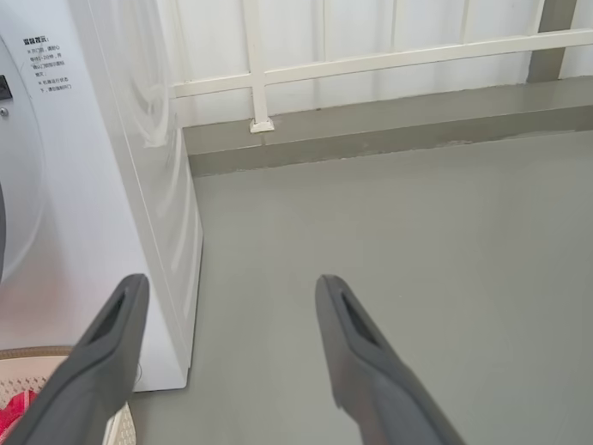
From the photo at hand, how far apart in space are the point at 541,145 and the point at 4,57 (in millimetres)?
1148

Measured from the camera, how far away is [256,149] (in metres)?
1.116

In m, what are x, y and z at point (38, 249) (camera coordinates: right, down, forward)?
(-0.275, 0.030, 0.413)

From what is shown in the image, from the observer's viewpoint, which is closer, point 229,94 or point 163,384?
point 163,384

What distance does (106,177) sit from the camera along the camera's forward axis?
382 millimetres

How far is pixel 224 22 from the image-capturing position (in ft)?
3.572

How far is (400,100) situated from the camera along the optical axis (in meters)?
1.309

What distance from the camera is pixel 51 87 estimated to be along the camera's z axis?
13.02 inches

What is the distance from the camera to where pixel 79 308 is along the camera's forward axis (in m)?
0.464

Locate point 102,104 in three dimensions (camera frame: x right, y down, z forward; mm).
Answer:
(-174, -107, 359)

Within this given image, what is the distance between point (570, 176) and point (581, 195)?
0.262 ft

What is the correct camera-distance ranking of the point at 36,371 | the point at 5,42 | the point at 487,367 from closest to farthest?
the point at 5,42, the point at 36,371, the point at 487,367

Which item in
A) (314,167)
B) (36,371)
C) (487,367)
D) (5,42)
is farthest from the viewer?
(314,167)

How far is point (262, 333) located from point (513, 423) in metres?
0.333

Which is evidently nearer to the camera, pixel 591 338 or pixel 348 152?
pixel 591 338

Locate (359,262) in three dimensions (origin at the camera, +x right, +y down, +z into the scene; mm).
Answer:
(107, 72, 798)

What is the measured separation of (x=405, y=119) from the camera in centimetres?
118.5

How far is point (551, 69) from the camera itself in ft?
4.437

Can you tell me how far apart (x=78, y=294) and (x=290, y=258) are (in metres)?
0.437

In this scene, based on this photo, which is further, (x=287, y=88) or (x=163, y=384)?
(x=287, y=88)

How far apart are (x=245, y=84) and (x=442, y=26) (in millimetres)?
542

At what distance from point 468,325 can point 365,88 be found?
84.3 centimetres

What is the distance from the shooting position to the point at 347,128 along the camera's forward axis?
1.173m
